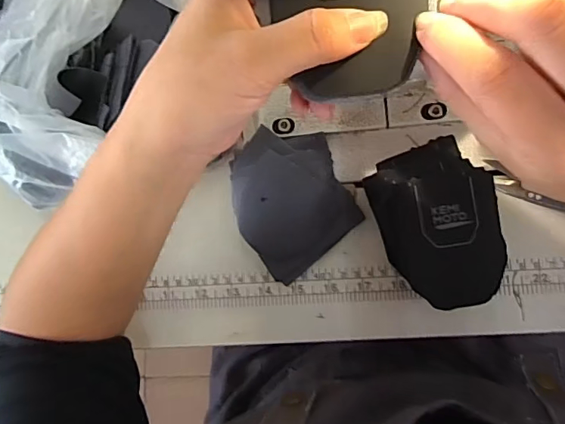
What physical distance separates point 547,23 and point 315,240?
0.774ft

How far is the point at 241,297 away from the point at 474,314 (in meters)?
0.17

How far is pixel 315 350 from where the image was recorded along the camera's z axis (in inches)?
19.73

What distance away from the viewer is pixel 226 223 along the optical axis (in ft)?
1.24

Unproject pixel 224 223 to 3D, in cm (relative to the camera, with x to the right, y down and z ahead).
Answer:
(-4.6, 0.9, 37.6)

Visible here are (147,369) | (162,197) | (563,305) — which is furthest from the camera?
(147,369)

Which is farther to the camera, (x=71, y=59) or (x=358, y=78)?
(x=71, y=59)

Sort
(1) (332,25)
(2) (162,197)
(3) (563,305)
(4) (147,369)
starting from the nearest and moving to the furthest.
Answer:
1. (1) (332,25)
2. (2) (162,197)
3. (3) (563,305)
4. (4) (147,369)

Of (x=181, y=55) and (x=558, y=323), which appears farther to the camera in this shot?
(x=558, y=323)

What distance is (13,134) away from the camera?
0.33 metres

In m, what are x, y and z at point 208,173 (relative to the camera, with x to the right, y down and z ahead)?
(-0.059, -0.031, 0.378)

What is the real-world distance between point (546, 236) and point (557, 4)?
0.806 feet

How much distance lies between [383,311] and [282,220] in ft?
0.33

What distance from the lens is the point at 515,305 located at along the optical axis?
1.118 ft

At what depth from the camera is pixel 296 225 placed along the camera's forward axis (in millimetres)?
350

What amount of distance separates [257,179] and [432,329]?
0.17 m

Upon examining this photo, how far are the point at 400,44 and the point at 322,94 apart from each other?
0.04 meters

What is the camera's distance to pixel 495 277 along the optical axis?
12.06 inches

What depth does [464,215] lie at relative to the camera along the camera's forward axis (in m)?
0.30

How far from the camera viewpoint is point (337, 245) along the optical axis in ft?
1.19

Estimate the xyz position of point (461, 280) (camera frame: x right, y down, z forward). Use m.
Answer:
(0.115, 0.044, 0.302)

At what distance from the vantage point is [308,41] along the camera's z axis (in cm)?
17.1
